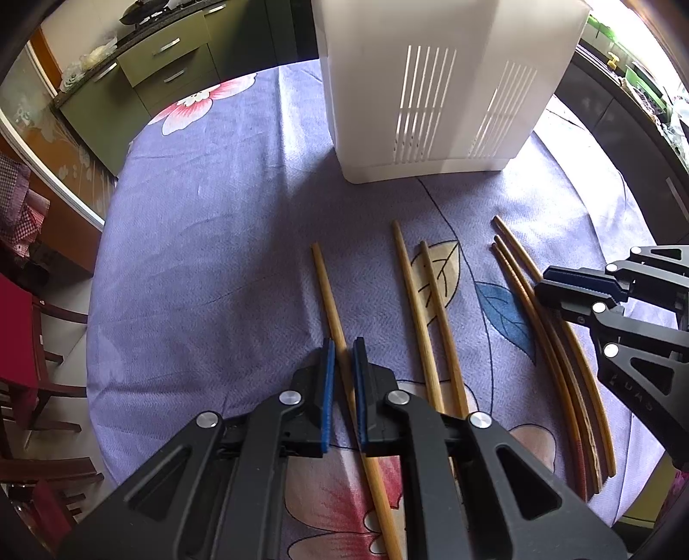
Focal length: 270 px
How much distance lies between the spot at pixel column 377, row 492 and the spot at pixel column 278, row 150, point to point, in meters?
0.229 m
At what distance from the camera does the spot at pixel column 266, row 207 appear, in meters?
0.162 m
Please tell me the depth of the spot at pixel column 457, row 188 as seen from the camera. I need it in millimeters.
163 mm
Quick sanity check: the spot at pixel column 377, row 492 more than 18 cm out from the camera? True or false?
False
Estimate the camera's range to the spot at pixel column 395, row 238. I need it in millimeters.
150 mm
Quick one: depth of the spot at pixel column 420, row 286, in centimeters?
14.1 cm
